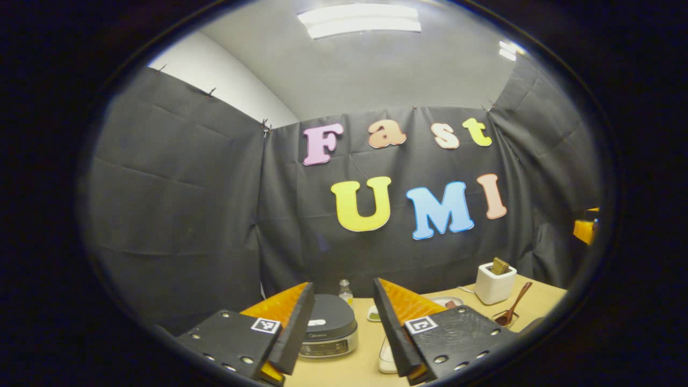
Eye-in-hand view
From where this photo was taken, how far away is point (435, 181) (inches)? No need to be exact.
36 in
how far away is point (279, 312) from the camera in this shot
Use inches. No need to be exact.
4 in
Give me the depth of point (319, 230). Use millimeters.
992 mm
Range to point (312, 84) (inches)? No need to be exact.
88 in
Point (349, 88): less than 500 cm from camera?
yes
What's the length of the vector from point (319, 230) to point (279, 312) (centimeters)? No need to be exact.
92 cm
